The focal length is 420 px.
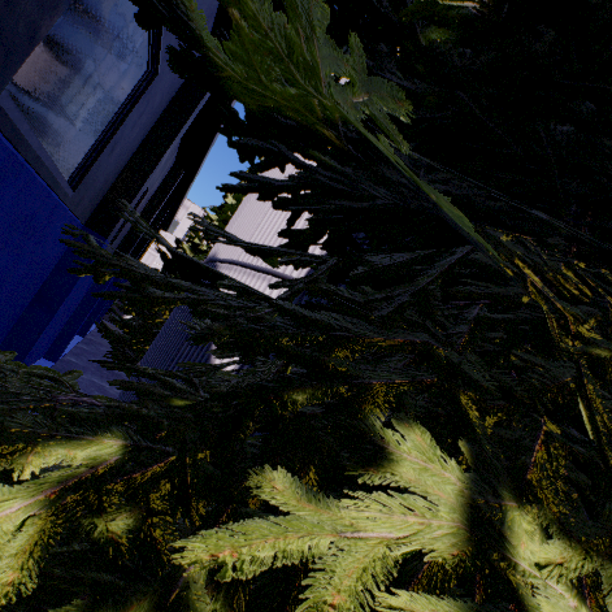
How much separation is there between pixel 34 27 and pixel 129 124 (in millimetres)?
4748

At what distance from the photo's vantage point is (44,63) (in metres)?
4.37

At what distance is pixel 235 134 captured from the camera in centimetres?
425

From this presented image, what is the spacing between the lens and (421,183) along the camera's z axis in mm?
1355

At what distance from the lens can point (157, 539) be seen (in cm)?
196

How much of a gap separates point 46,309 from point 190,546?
9930 mm

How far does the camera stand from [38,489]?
1.93 meters

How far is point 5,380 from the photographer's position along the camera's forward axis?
8.43ft

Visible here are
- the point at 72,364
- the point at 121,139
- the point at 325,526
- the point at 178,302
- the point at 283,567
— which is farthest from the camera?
the point at 72,364

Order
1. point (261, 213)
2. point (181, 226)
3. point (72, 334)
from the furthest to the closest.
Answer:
point (181, 226) > point (72, 334) > point (261, 213)

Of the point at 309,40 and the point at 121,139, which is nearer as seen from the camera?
the point at 309,40

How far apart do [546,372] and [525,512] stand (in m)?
0.99

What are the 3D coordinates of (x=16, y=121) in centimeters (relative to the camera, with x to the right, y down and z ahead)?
(-257, -163, 419)

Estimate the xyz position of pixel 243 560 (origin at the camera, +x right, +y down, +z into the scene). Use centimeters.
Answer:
(-16, 67, 106)

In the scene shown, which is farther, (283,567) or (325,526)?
(283,567)

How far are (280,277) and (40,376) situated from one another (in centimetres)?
497

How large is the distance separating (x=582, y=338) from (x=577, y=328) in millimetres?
168

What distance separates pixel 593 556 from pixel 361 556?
3.68ft

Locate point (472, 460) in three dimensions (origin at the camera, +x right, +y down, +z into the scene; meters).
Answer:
(0.78, 0.72, 1.81)

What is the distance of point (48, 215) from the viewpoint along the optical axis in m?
6.90

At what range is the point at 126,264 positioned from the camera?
3.92 m

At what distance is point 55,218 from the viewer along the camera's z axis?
7.36 metres

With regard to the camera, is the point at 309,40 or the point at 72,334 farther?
the point at 72,334
